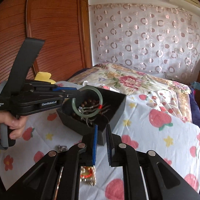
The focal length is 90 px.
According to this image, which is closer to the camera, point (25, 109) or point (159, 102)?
point (25, 109)

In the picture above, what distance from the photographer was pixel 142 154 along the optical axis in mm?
67

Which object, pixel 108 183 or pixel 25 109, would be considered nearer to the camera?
pixel 25 109

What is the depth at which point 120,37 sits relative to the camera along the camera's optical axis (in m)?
1.598

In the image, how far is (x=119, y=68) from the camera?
4.068 ft

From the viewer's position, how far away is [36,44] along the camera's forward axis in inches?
3.23

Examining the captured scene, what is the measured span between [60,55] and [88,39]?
1.322 metres

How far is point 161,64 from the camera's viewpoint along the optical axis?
148.6 centimetres

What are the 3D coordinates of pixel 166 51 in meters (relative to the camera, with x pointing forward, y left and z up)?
(1.280, -1.232, 0.928)

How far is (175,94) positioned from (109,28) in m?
1.765

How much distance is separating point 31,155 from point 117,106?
26.8 centimetres

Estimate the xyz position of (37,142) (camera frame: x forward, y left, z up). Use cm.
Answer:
(19.1, 16.6, -11.0)

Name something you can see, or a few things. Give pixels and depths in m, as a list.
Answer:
- open black box (117, 98): 0.246 m
- strawberry-print sheet (155, 138): 0.185 m
- gold-and-red ornament (87, 174): 0.135 m

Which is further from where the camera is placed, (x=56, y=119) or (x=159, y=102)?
(x=159, y=102)

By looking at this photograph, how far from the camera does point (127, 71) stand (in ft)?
3.897

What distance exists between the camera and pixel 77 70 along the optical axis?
4.020 ft

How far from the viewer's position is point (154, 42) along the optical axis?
1.313 meters

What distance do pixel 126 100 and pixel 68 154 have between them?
269 millimetres
